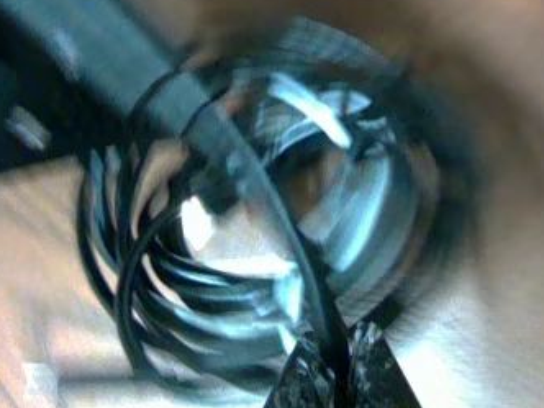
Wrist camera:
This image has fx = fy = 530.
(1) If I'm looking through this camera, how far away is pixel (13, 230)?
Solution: 0.274 meters.
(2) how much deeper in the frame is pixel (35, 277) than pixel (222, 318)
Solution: 0.066 meters.
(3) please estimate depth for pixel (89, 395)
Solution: 0.246 meters.
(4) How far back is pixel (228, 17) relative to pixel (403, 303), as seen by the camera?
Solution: 0.040 meters.
